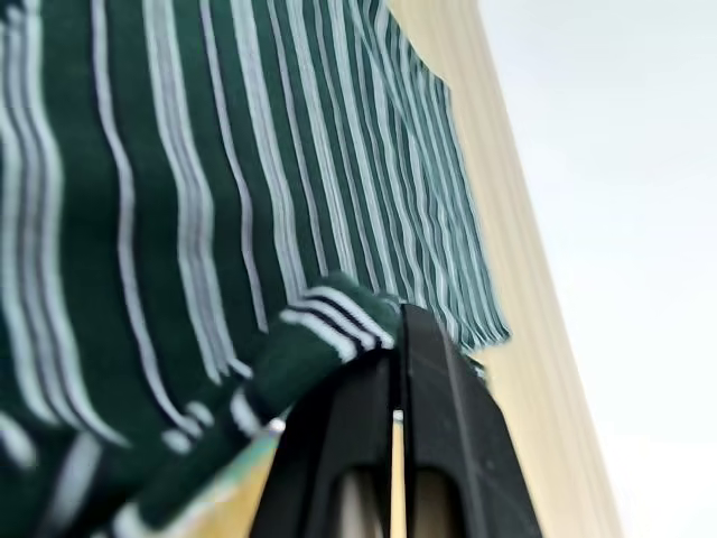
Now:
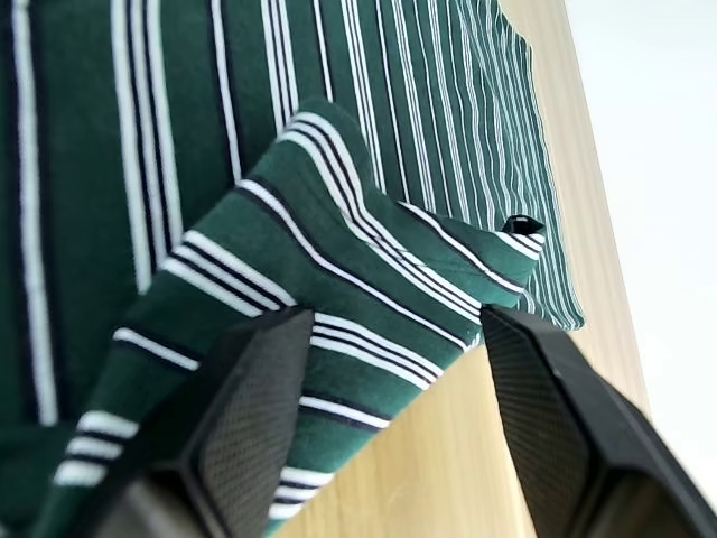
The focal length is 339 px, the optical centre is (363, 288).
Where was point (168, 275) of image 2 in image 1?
moved
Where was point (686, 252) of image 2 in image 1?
[586, 265]
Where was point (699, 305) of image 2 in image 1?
[602, 311]
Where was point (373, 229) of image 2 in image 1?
moved
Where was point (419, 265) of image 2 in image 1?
moved
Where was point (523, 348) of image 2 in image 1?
on the gripper
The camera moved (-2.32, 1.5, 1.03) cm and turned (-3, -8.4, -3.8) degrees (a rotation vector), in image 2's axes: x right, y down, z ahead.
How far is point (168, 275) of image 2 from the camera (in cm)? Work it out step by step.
Same point in image 1: it moved, so can't triangulate
Estimated depth ≈ 8.8 cm
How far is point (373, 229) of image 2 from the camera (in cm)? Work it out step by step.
Same point in image 1: it moved, so can't triangulate
Estimated depth ≈ 13.1 cm
